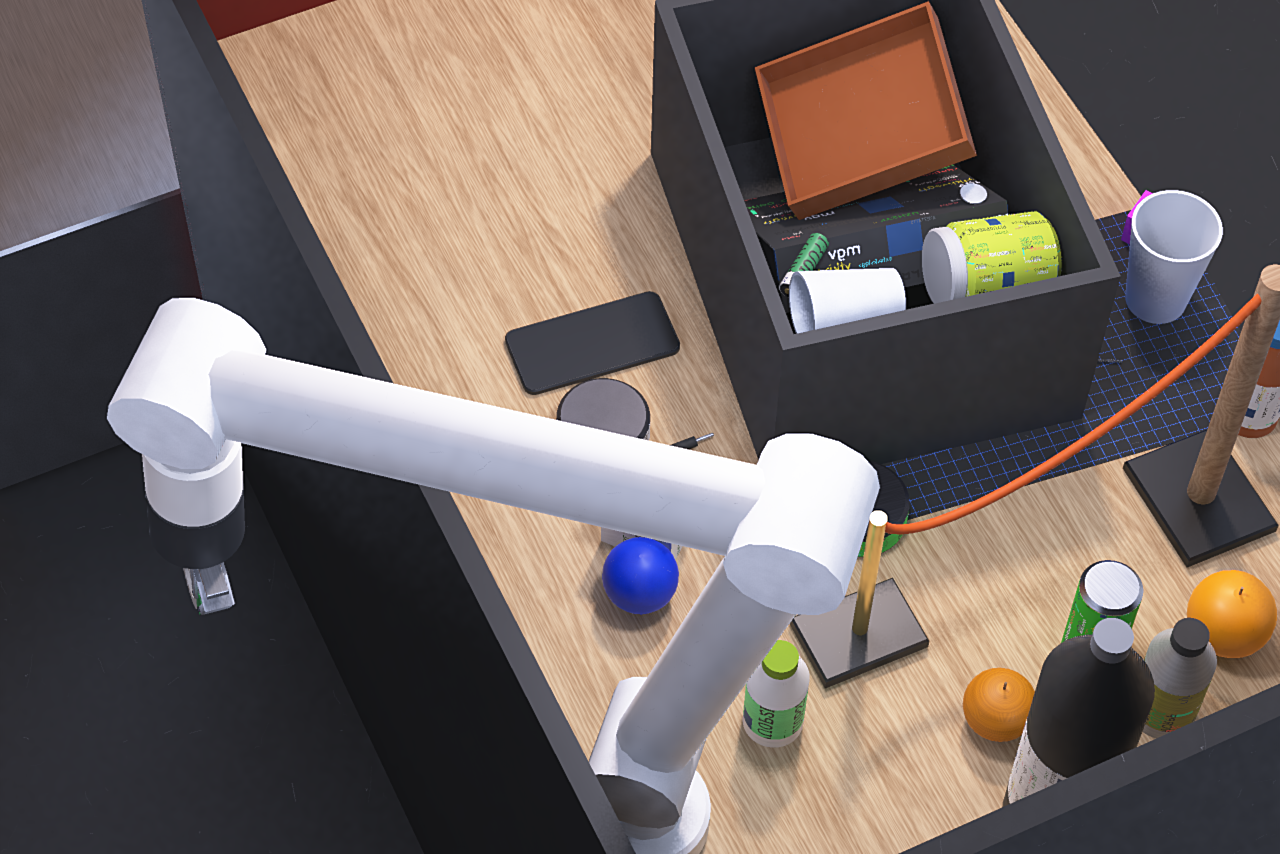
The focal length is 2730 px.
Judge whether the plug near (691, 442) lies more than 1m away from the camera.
Yes

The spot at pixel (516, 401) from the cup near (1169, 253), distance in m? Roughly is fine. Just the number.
0.6

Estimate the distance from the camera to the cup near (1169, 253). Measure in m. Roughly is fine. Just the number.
2.6

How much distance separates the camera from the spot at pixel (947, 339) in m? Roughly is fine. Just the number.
2.3

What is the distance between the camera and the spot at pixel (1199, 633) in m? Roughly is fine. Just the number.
2.2

